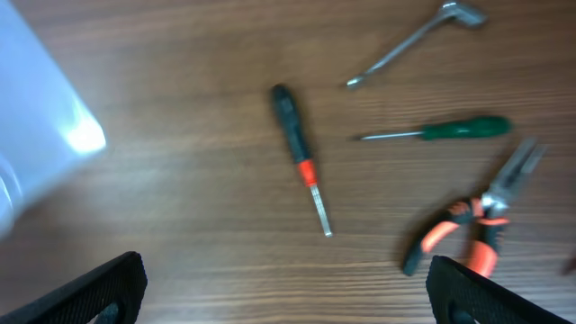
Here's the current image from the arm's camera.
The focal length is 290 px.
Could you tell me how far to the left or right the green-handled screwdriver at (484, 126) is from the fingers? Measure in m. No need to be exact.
0.17 right
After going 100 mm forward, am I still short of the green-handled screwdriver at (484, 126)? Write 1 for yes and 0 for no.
1
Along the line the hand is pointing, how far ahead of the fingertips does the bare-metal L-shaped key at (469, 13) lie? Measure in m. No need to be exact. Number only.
0.22
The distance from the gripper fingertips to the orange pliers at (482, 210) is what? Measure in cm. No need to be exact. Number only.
24
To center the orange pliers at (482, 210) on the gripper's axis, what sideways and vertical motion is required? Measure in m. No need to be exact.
0.17 right; 0.07 down
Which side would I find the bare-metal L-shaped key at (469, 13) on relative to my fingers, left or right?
right
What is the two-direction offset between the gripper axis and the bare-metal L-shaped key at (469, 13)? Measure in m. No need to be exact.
0.17 right; 0.08 up
